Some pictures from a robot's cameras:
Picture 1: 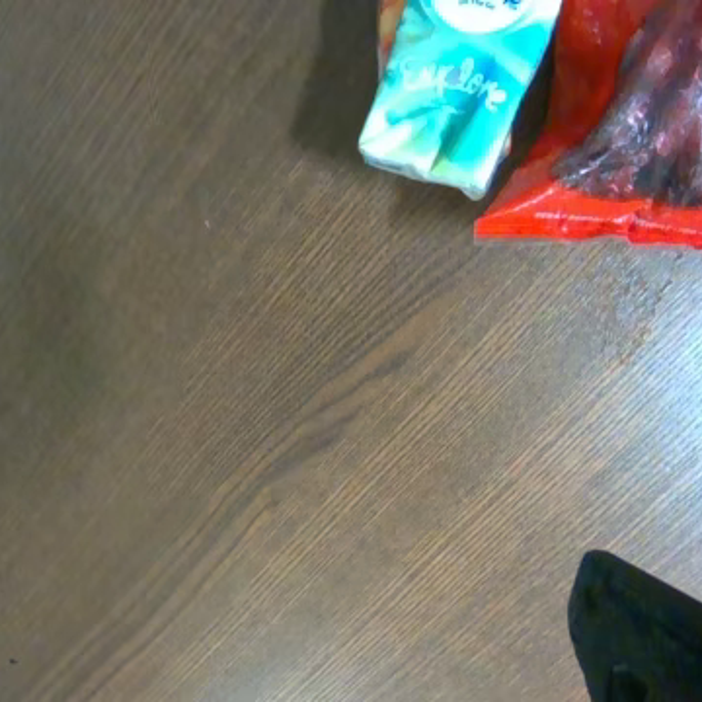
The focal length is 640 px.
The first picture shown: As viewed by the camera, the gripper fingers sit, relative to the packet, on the left.
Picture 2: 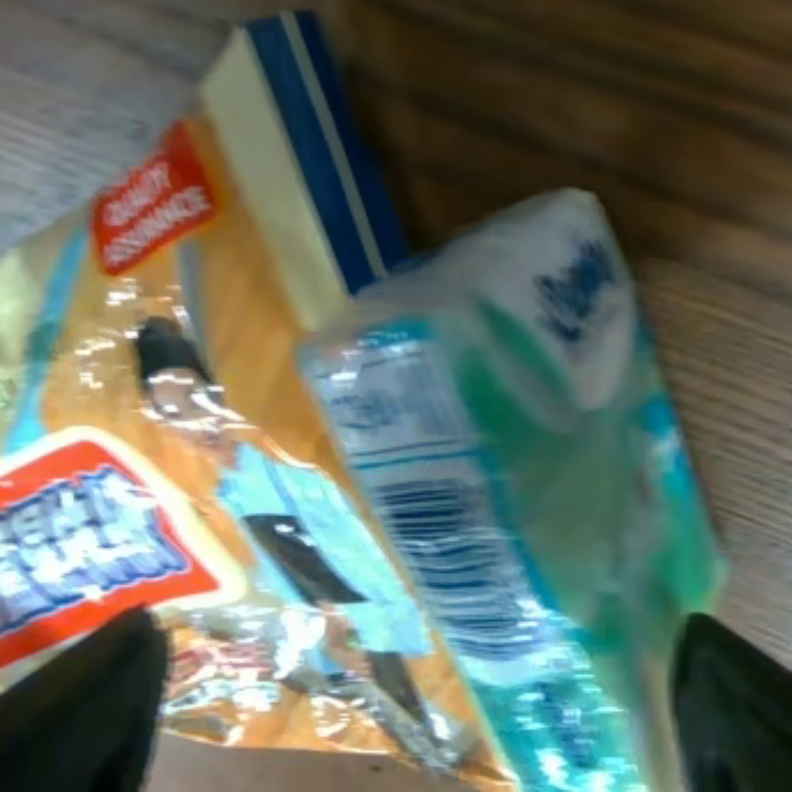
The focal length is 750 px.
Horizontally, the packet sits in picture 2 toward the left.
